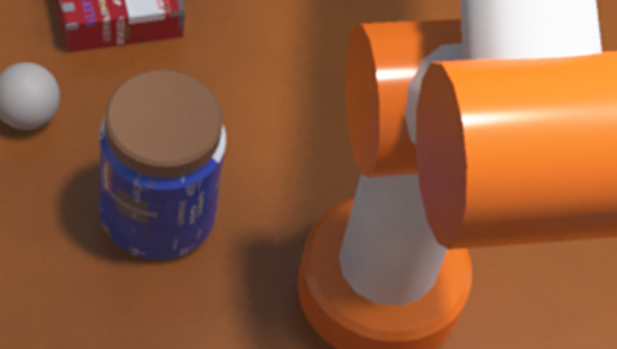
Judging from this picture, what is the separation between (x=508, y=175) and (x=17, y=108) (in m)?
0.410

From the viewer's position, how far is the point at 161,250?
86.8 centimetres

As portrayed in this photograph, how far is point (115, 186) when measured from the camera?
0.829 metres

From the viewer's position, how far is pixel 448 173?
0.583m

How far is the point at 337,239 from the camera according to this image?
0.863 m

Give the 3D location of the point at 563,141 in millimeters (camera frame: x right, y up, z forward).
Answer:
(93, 12, 566)

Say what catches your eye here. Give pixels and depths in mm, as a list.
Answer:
- ball [25,95]: 890 mm

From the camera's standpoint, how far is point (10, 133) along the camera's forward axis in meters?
0.917

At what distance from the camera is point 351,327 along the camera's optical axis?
2.745ft

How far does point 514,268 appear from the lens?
90.7cm

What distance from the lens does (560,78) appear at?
0.576 meters

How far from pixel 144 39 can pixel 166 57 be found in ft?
0.060

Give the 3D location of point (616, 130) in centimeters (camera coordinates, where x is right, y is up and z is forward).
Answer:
(11.2, 1.6, 57.0)
